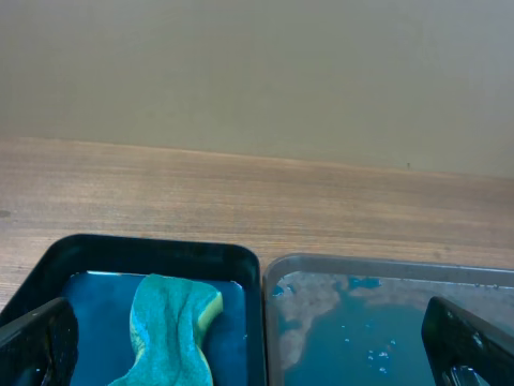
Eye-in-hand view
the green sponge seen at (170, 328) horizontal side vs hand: Left.
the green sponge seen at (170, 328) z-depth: 0.255 metres.
